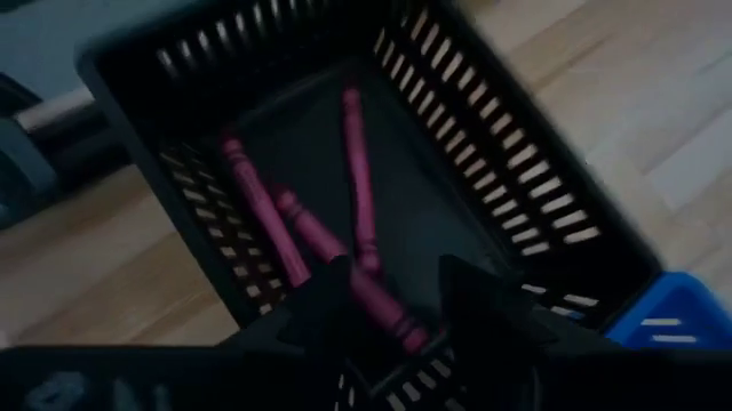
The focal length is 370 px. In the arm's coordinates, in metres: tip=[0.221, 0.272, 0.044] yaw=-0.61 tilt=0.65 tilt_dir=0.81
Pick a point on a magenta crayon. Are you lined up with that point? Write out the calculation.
Magenta crayon: at (370, 262)
Where the gripper would land if lowered straight down: (381, 286)
Gap right in the image ≈ -0.004 m
Gap up in the image ≈ 0.009 m
Image right, in the arm's axes = (cos(yaw), sin(yaw)) = (cos(-0.61), sin(-0.61)) = (0.820, -0.573)
Image up, in the arm's axes = (-sin(yaw), cos(yaw)) = (0.573, 0.820)
Move = gap right · image right + gap up · image up = -0.004 · (0.820, -0.573) + 0.009 · (0.573, 0.820) = (0.002, 0.010) m
Target = tip + move = (0.221, 0.272) + (0.002, 0.010) = (0.223, 0.282) m
Distance to move = √(0.002² + 0.010²) = 0.010 m
Lined up (within 0.02 m)? 0.010 < 0.02, so yes
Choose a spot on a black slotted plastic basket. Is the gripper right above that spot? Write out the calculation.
Black slotted plastic basket: at (486, 192)
Where the gripper would land if lowered straight down: (381, 286)
Gap right in the image ≈ 0.043 m
Gap up in the image ≈ 0.038 m
Image right, in the arm's axes = (cos(yaw), sin(yaw)) = (cos(-0.61), sin(-0.61)) = (0.820, -0.573)
Image up, in the arm's axes = (-sin(yaw), cos(yaw)) = (0.573, 0.820)
Move = gap right · image right + gap up · image up = 0.043 · (0.820, -0.573) + 0.038 · (0.573, 0.820) = (0.057, 0.007) m
Target = tip + move = (0.221, 0.272) + (0.057, 0.007) = (0.278, 0.279) m
Distance to move = √(0.057² + 0.007²) = 0.057 m
Lined up (within 0.02 m)? 0.057 ≥ 0.02, so no
